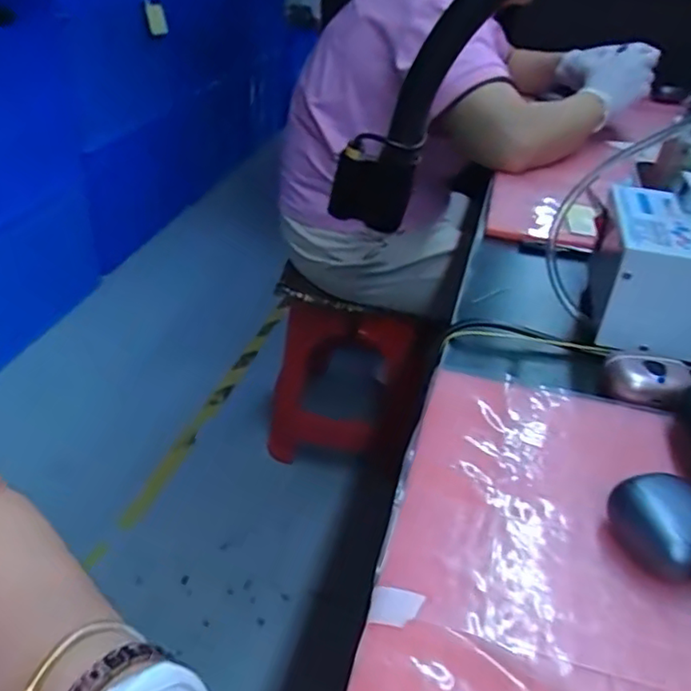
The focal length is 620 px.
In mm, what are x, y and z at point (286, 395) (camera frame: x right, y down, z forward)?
(-134, 115, 1431)

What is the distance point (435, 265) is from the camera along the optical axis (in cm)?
102.2

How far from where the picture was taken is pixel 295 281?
1.154 m

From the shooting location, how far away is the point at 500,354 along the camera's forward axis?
48.8cm

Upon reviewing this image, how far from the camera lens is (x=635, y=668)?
10.39 inches

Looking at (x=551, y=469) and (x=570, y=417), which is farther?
(x=570, y=417)

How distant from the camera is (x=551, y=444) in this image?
377mm

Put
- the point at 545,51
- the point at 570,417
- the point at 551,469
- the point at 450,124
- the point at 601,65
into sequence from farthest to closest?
1. the point at 545,51
2. the point at 601,65
3. the point at 450,124
4. the point at 570,417
5. the point at 551,469

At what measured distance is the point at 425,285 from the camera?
1.027 m

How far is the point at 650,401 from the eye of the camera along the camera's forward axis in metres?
0.411

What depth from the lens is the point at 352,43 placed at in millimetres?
877

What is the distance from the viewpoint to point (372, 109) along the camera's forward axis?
89.4 centimetres

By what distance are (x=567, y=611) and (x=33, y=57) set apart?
1898 millimetres

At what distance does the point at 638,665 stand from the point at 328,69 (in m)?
0.855

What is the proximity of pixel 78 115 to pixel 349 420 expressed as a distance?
46.40 inches

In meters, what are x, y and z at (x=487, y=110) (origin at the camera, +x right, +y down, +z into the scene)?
(0.173, -0.285, 0.758)

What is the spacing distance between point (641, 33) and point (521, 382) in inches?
27.02

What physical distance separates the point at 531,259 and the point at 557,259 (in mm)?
26

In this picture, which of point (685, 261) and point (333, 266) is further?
point (333, 266)

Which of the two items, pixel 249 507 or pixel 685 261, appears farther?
pixel 249 507

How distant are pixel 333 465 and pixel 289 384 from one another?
0.231m

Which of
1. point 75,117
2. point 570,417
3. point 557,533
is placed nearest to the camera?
point 557,533

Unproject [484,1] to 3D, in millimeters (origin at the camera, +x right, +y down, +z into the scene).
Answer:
(97, -240, 437)
